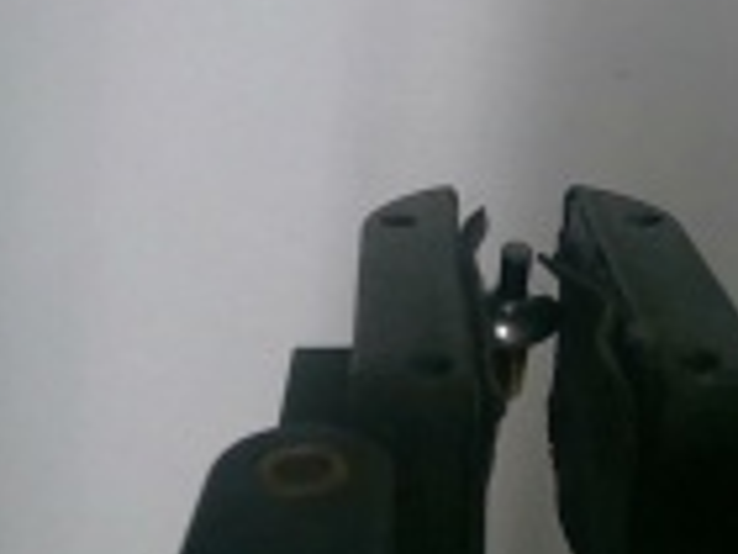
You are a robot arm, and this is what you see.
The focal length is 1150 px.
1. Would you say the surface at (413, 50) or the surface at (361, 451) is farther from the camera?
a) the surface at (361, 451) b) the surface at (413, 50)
b) the surface at (413, 50)
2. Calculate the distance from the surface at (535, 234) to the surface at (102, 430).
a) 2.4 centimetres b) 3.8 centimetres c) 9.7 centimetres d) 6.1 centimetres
c) 9.7 centimetres
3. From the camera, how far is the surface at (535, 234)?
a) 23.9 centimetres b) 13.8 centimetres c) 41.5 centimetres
a) 23.9 centimetres
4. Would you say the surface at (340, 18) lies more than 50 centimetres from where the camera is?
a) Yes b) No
b) No
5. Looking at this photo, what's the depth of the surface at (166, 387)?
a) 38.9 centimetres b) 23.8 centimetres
b) 23.8 centimetres
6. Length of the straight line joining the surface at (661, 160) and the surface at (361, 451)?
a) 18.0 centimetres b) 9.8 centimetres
a) 18.0 centimetres
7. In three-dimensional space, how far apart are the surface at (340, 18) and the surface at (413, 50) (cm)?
1.6 centimetres
